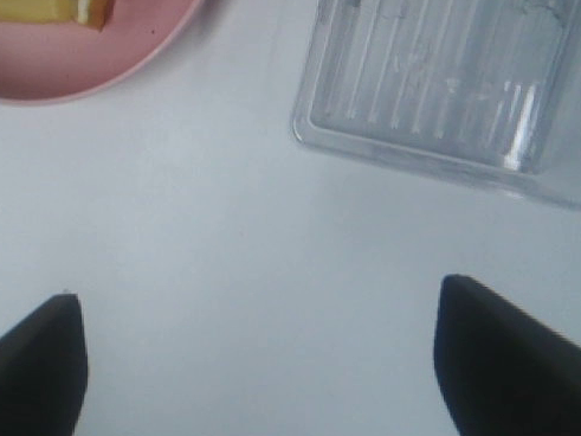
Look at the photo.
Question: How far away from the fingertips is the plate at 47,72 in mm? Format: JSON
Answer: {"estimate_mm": 230}

